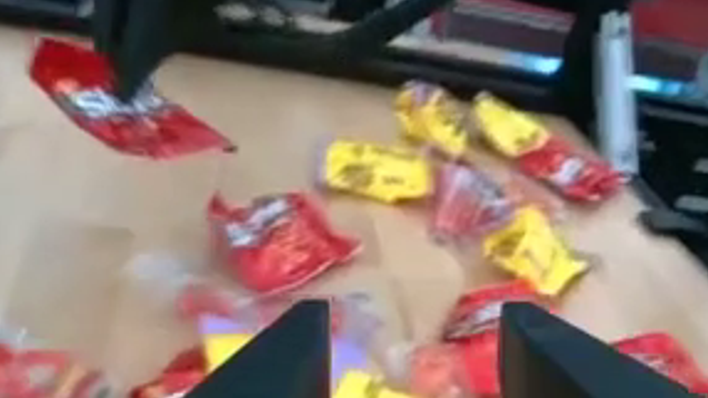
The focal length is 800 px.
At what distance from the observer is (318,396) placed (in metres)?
0.086

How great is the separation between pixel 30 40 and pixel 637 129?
557mm

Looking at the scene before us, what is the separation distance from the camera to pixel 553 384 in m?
0.088

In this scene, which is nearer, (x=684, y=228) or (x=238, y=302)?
(x=238, y=302)

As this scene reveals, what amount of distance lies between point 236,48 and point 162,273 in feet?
1.078

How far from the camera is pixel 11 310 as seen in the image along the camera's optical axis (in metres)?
0.353

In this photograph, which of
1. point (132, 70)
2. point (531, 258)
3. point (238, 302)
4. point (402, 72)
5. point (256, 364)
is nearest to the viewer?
point (256, 364)

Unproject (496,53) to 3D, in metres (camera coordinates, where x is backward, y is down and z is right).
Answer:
(-0.830, -0.151, 0.147)

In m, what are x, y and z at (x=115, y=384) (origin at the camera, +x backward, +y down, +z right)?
(-0.325, 0.075, -0.097)

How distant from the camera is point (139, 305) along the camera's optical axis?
1.233ft

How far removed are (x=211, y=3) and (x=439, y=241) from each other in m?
0.210

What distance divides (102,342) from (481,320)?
0.185 m

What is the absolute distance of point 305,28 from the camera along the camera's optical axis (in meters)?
0.765

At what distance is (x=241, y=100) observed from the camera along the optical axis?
0.620 metres

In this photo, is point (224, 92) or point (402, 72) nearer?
point (224, 92)

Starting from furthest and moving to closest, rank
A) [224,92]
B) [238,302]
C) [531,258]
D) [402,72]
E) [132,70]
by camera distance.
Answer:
[402,72]
[224,92]
[531,258]
[238,302]
[132,70]

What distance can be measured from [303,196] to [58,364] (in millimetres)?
195

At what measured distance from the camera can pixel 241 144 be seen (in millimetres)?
553

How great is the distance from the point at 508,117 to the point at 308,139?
192 mm

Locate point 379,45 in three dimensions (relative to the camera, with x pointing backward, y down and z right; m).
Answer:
(-0.709, -0.136, 0.023)

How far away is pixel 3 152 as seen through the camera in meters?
0.471

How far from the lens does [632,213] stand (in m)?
0.603

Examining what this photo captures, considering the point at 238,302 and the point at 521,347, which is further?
the point at 238,302
